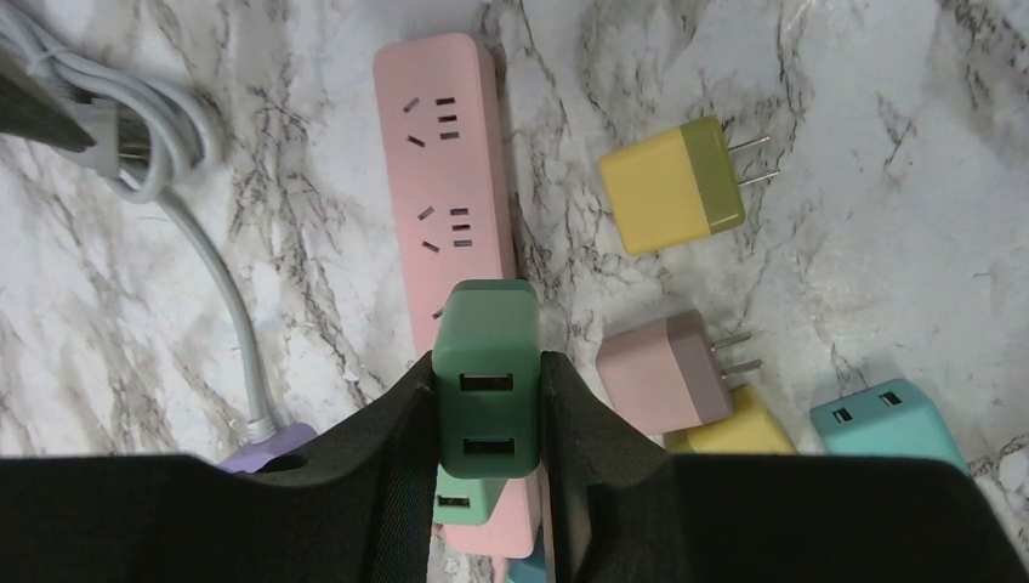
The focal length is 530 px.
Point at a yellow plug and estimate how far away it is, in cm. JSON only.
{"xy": [743, 428], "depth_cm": 20.7}
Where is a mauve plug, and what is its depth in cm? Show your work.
Position in the image: (661, 386)
Edge pixels: (666, 320), (696, 425)
Span in the image = sqrt((696 - 666)^2 + (425 - 320)^2) = 109 px
Real span ≈ 4.4 cm
Depth = focal length * real span / span in the image = 530 * 4.4 / 109 = 21.4 cm
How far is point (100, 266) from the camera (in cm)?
30.1
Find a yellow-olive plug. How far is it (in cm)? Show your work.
Position in the image: (674, 182)
Edge pixels: (674, 126), (707, 235)
Span in the image = sqrt((707 - 674)^2 + (235 - 126)^2) = 114 px
Real span ≈ 4.1 cm
Depth = focal length * real span / span in the image = 530 * 4.1 / 114 = 19.1 cm
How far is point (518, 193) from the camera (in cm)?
23.0
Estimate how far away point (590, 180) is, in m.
0.221
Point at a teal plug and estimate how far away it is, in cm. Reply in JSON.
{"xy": [892, 419], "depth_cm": 19.2}
